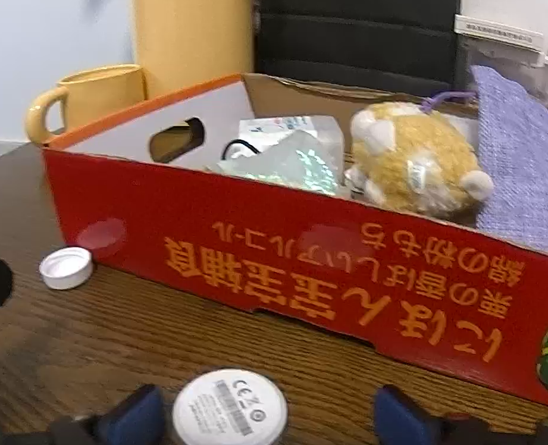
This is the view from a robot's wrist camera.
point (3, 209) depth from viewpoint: 32.5 centimeters
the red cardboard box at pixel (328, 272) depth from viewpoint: 17.0 centimeters
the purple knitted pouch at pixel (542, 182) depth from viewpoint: 18.9 centimeters
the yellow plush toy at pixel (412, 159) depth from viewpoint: 18.7 centimeters
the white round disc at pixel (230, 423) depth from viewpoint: 13.9 centimeters
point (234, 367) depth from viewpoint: 17.4 centimeters
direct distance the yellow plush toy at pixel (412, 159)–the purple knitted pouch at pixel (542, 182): 7.1 centimeters
